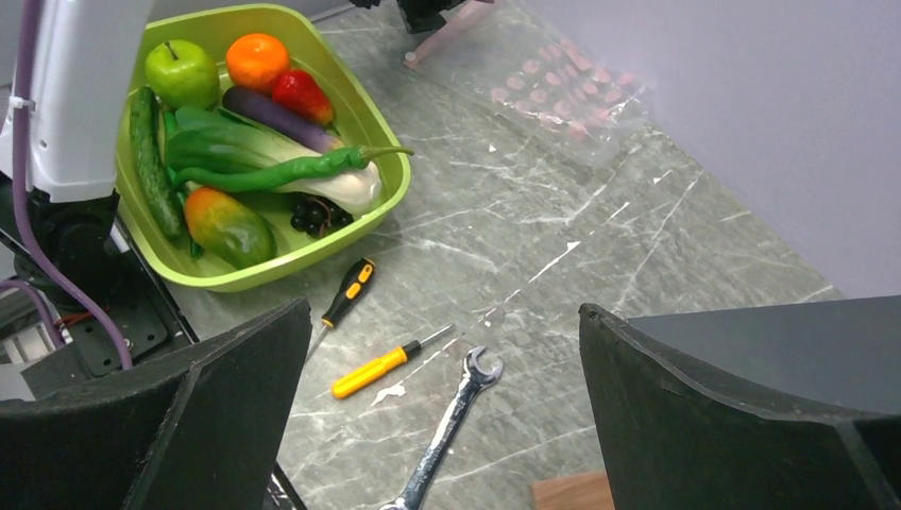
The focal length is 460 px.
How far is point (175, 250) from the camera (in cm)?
48.5
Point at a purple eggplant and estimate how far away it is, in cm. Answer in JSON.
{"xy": [245, 101], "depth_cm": 54.9}
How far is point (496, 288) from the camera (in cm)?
55.6
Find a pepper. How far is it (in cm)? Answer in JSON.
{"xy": [323, 167], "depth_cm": 46.3}
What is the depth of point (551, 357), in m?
0.529
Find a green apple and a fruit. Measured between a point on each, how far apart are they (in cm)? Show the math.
Green apple: pixel (180, 66), depth ≈ 53.3 cm
Fruit: pixel (257, 61), depth ≈ 57.0 cm
Difference across the image ≈ 7.8 cm
Depth difference = 57.0 - 53.3 = 3.7 cm
Distance = sqrt(difference across the image^2 + depth difference^2) = sqrt(7.8^2 + 3.7^2) = 8.6 cm
